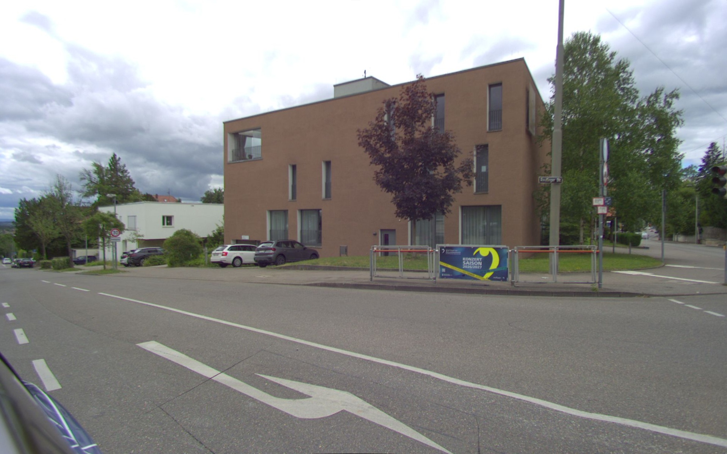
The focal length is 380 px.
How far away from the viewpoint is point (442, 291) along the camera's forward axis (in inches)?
397

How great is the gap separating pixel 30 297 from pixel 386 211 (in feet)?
55.7

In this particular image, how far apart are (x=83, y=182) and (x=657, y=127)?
85936 mm

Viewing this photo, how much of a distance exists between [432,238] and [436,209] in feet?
18.2

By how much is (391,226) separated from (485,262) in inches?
518

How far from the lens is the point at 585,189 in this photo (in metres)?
18.0

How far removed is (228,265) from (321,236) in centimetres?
643

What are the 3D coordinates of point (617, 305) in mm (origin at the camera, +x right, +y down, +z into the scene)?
(5417, 1609, 7885)

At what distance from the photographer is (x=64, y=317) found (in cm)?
797

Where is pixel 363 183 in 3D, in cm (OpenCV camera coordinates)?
(38, -264, 2420)

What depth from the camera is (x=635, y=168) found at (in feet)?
64.3

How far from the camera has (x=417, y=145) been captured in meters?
15.7

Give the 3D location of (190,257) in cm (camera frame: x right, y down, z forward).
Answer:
(-1361, 254, 3069)

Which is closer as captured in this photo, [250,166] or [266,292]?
[266,292]

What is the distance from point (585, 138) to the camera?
62.5 feet

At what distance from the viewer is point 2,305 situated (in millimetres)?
10844

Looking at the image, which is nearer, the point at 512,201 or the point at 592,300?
the point at 592,300

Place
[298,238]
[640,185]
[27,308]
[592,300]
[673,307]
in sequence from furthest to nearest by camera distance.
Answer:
[298,238], [640,185], [27,308], [592,300], [673,307]

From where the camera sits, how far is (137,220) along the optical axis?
49.7m

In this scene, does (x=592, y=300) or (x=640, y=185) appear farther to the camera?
(x=640, y=185)

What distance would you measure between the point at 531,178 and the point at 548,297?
1448 cm

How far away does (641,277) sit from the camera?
11461mm

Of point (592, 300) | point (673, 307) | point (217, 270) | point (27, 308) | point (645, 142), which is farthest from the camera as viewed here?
point (217, 270)
